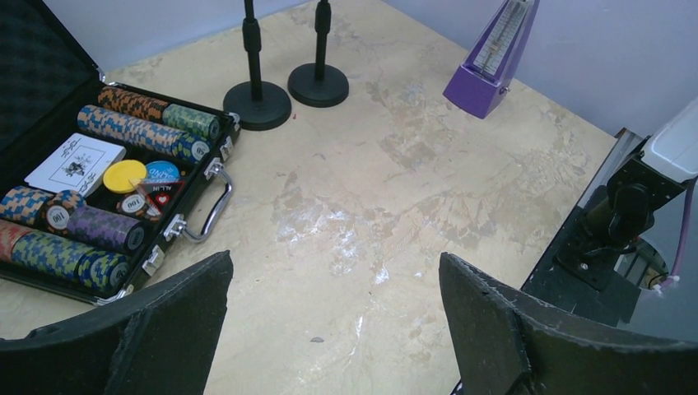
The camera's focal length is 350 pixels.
### I need to know: is the spot at pixel (x=510, y=216) over 120cm from the camera?
(a) No
(b) Yes
(a) No

### Report the depth value at the table at (x=370, y=206).
(a) 81.9cm
(b) 132.9cm
(c) 50.4cm
(d) 31.0cm
(c) 50.4cm

### What is the depth value of the spot at pixel (x=543, y=132)?
(a) 35.8cm
(b) 19.4cm
(c) 121.7cm
(d) 66.0cm
(d) 66.0cm

### Can you estimate how far the table at (x=370, y=206) is from the spot at pixel (x=302, y=341)?
(a) 14.2cm
(b) 20.5cm
(b) 20.5cm

### From the camera's point of view, is the spot at pixel (x=21, y=334) or the spot at pixel (x=16, y=77) farther away?
(a) the spot at pixel (x=16, y=77)
(b) the spot at pixel (x=21, y=334)
(a) the spot at pixel (x=16, y=77)

### Out of the spot at pixel (x=176, y=369) and the spot at pixel (x=240, y=265), which is closer in?
(a) the spot at pixel (x=240, y=265)
(b) the spot at pixel (x=176, y=369)
(b) the spot at pixel (x=176, y=369)

